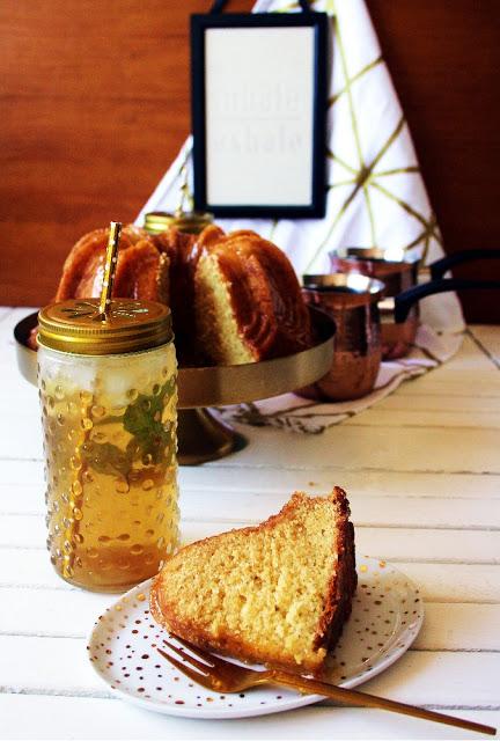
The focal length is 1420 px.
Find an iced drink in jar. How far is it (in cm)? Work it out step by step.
Position in the image: (108, 440)
Edge pixels: (112, 301), (112, 591)
Size in the image = 591 - 301 = 290 px
Real size ≈ 16.3 cm
Depth = focal length × real size / size in the image = 1420 × 16.3 / 290 = 79.8 cm
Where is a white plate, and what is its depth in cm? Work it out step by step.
Position in the image: (181, 696)
Edge pixels: (97, 673), (421, 622)
Size in the image = √((421 - 97)² + (673 - 622)²) = 328 px
Real size ≈ 17.3 cm
Depth = focal length × real size / size in the image = 1420 × 17.3 / 328 = 74.9 cm
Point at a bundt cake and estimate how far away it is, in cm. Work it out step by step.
Position in the image: (201, 291)
Edge pixels: (72, 251), (308, 321)
Size in the image = √((308 - 72)² + (321 - 251)²) = 246 px
Real size ≈ 17.9 cm
Depth = focal length × real size / size in the image = 1420 × 17.9 / 246 = 103.3 cm
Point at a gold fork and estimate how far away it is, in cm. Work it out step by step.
Position in the image: (251, 677)
Edge pixels: (156, 650), (494, 728)
Size in the image = √((494 - 156)² + (728 - 650)²) = 347 px
Real size ≈ 17.6 cm
Depth = focal length × real size / size in the image = 1420 × 17.6 / 347 = 72.0 cm
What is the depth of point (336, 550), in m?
0.769
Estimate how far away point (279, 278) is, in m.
1.048
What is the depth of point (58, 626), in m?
0.791
